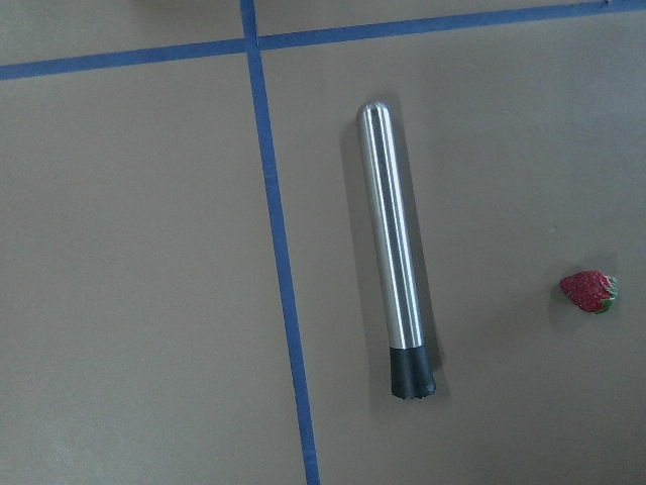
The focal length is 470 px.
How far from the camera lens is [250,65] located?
333mm

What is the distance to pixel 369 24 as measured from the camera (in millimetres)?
337

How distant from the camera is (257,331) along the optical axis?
0.342 meters

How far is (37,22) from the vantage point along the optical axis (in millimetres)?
322

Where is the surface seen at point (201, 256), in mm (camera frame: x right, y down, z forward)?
(-88, 8, 337)

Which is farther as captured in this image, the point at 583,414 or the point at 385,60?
the point at 583,414

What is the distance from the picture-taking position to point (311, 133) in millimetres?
338

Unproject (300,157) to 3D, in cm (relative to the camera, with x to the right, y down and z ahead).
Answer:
(-1.7, -6.3, 33.8)

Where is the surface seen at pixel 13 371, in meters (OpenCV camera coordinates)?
(-0.220, 0.089, 0.331)

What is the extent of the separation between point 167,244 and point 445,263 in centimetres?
20.3

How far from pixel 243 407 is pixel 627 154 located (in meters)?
0.344

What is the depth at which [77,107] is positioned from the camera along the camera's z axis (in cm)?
32.6

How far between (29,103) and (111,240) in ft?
0.359

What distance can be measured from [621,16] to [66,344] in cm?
47.2

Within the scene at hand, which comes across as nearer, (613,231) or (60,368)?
(60,368)

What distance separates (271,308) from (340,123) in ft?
0.469

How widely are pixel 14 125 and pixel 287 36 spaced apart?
0.199m

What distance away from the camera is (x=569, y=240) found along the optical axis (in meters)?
0.354

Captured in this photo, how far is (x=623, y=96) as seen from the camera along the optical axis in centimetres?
35.1

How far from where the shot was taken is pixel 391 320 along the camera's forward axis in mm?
331
